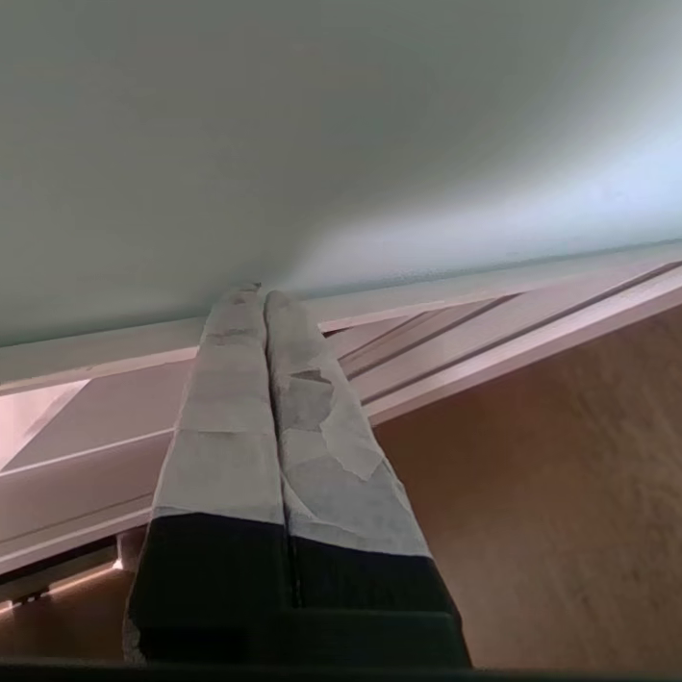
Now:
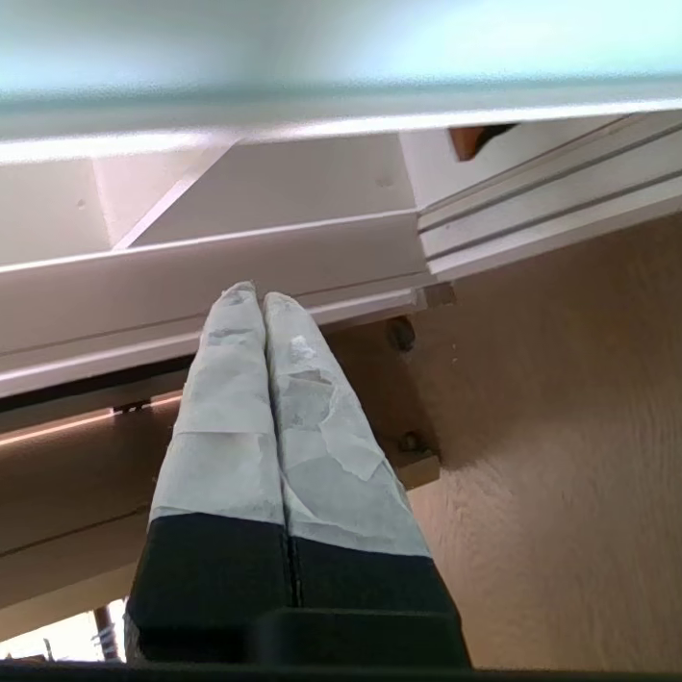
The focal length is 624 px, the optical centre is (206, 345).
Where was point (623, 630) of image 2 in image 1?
out of view
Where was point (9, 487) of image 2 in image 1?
out of view
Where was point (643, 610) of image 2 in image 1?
out of view
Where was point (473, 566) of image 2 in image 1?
out of view
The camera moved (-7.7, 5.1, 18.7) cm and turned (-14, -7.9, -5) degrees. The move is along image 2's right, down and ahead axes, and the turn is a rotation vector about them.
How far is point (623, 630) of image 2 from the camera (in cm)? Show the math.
Same point in image 1: out of view, so can't triangulate
Depth ≈ 82.0 cm
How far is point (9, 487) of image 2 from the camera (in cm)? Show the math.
Same point in image 1: out of view, so can't triangulate
Depth ≈ 107.6 cm
